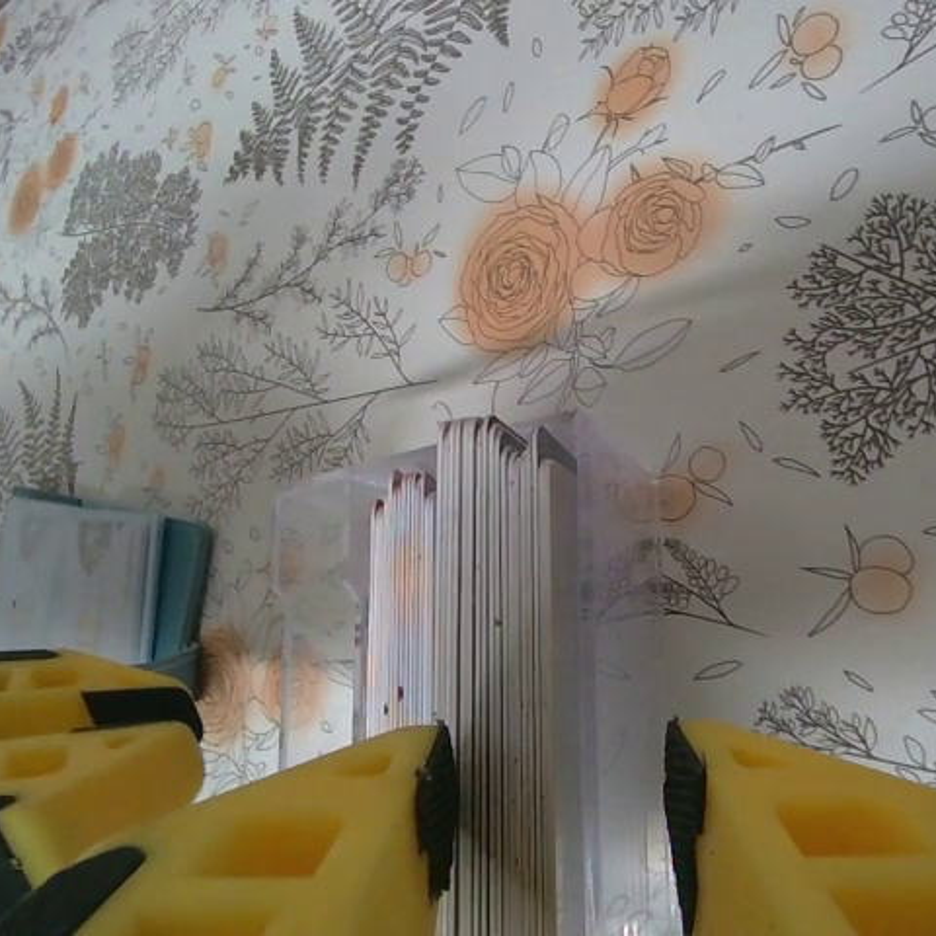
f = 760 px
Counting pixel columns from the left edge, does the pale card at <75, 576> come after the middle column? no
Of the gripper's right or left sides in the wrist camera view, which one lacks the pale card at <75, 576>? right
